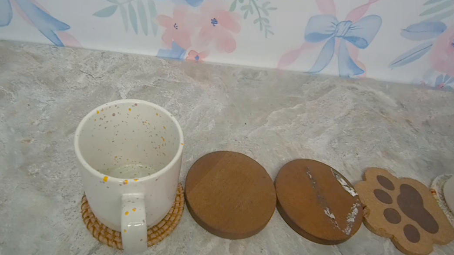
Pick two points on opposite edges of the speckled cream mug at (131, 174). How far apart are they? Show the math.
Actual size ≈ 7.9 cm
Edge pixels: (83, 186), (180, 163)
Size in the image = √((180 − 83)² + (186 − 163)²) = 100 px
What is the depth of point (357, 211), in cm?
35.0
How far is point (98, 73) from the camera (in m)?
0.451
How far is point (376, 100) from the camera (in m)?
0.527
